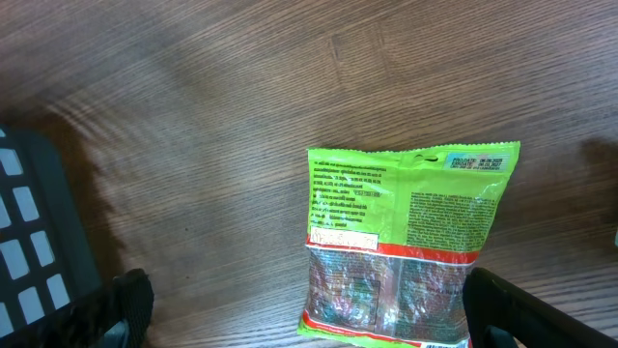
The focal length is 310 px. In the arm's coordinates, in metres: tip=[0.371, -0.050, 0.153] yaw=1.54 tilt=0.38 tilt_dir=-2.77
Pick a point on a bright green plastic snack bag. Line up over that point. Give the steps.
Bright green plastic snack bag: at (402, 211)
Going straight down, the gripper lands at: (337, 202)
Offset right in the picture ~ 0.045 m
Offset up in the picture ~ -0.005 m
Picture right, in the arm's axes = (cos(yaw), sin(yaw)) = (cos(1.54), sin(1.54)) = (0.031, 1.000)
Picture up, in the arm's axes = (-sin(yaw), cos(yaw)) = (-1.000, 0.031)
Move = offset right * picture right + offset up * picture up = 0.045 * (0.031, 1.000) + (-0.005) * (-1.000, 0.031) = (0.006, 0.045) m
Goal = tip + move = (0.371, -0.050) + (0.006, 0.045) = (0.377, -0.005) m
Length of the move = sqrt(0.006**2 + 0.045**2) = 0.045 m
Already lined up (within 0.02 m)? 0.045 >= 0.02, so no
